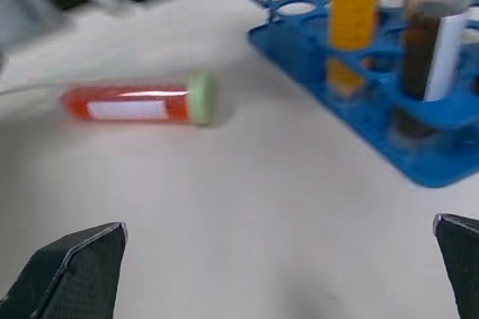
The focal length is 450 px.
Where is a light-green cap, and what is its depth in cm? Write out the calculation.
Position in the image: (202, 85)
Opposite edges: (201, 71), (201, 125)
Size in pixels = 125 − 71 = 54 px
Real size ≈ 3.6 cm
Depth = focal length × real size / size in pixels = 450 × 3.6 / 54 = 30.0 cm
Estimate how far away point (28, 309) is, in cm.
6.2
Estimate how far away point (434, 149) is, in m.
0.251
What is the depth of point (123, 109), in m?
0.296
